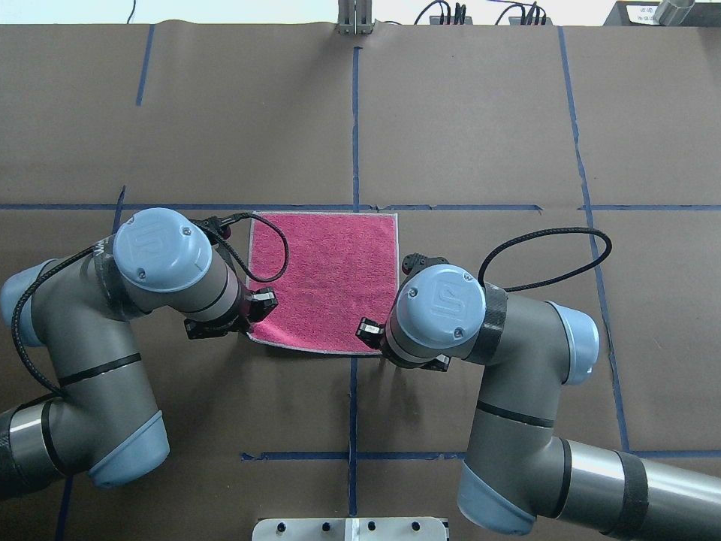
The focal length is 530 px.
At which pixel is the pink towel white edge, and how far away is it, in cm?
(343, 269), 85.3 cm
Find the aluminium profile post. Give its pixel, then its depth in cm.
(354, 17), 99.2 cm
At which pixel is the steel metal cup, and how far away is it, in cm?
(669, 12), 107.7 cm
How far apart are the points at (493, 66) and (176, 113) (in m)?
0.60
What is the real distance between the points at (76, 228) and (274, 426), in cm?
47.4
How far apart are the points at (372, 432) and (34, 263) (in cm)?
60.9
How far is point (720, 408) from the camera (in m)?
0.79
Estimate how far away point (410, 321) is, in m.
0.48
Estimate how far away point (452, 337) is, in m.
0.47
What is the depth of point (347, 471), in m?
0.75
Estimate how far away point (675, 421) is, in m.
0.78
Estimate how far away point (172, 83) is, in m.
0.98
